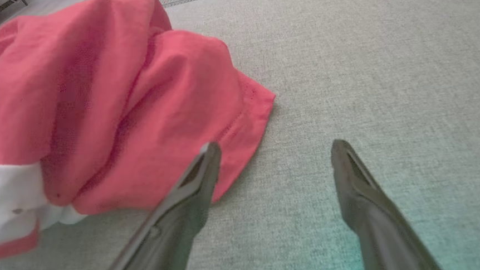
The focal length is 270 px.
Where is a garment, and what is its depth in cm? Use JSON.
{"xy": [82, 88], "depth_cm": 12.0}
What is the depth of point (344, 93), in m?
0.170
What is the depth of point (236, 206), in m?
0.134
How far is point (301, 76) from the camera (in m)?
0.187
